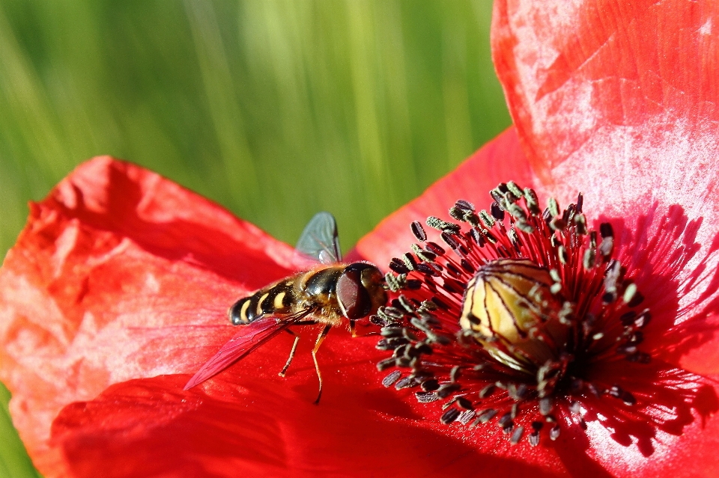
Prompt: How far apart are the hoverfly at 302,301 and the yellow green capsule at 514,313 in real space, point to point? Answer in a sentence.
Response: Going straight from the hoverfly at 302,301 to the yellow green capsule at 514,313 covers 0.6 inches.

